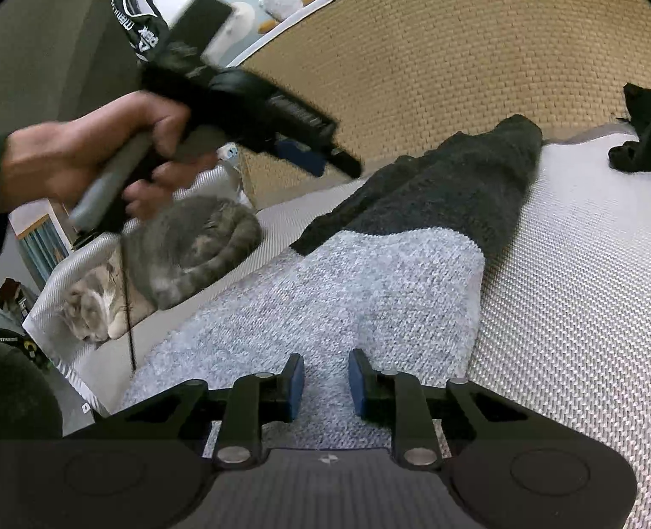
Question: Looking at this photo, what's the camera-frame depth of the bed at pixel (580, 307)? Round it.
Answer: Maybe 12 cm.

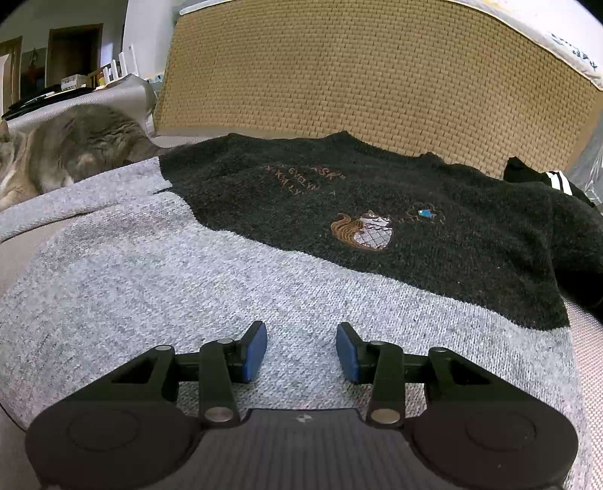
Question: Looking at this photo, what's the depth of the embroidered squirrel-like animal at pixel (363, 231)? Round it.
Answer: Maybe 26 cm.

